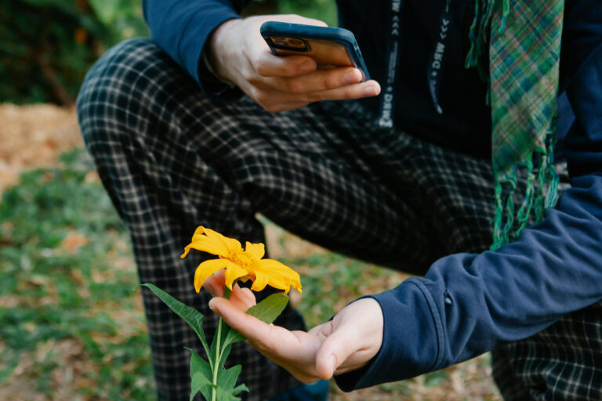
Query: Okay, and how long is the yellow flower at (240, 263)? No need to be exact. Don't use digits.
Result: ten centimetres
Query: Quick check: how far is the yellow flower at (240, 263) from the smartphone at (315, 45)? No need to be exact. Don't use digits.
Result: twenty-four centimetres
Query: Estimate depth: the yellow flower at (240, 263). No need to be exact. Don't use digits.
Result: seventy-eight centimetres
